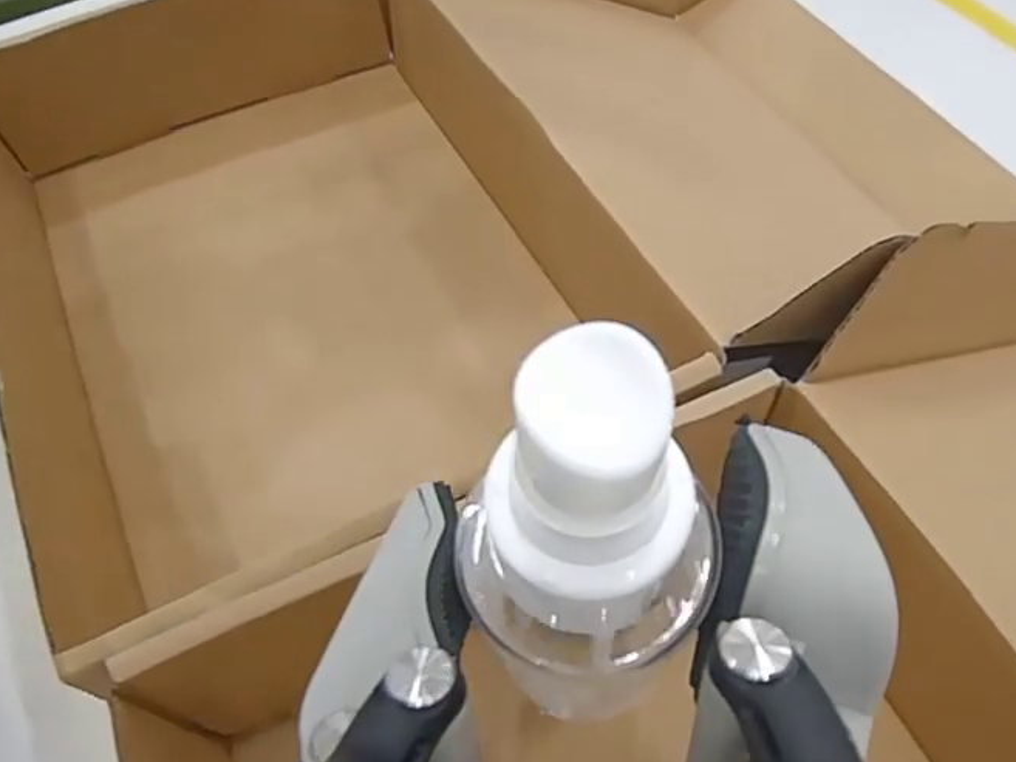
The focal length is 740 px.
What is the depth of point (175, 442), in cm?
30.1
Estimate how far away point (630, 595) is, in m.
0.095
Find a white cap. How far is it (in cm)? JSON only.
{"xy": [594, 430], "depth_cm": 8.1}
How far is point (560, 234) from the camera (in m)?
0.318
